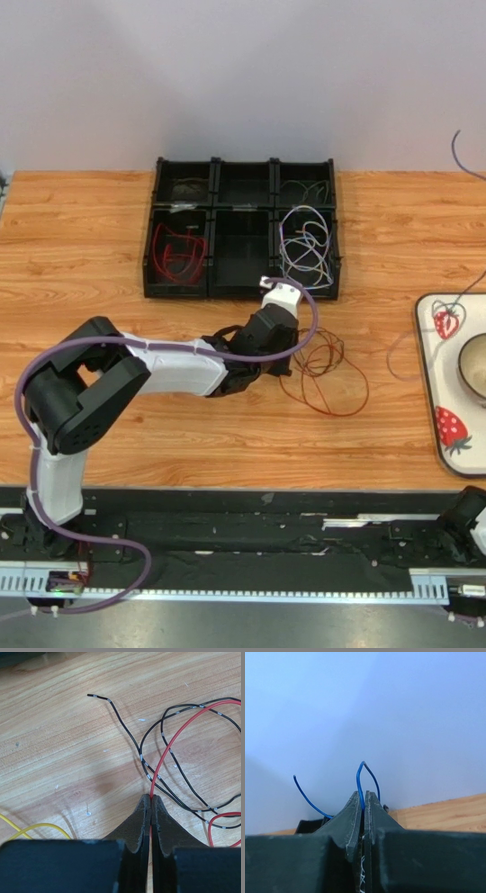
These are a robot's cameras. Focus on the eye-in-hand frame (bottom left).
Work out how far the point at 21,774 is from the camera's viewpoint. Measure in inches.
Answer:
Maybe 6.0 inches.
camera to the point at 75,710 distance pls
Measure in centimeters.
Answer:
That's 15.3 centimeters.
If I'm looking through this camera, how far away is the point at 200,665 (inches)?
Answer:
Depth: 6.0 inches.
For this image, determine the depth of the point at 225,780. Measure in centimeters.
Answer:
Estimated at 15.3 centimeters.
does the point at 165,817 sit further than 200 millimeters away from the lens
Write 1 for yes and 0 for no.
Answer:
0
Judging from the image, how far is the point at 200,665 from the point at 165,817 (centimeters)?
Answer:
That's roughly 11.9 centimeters.
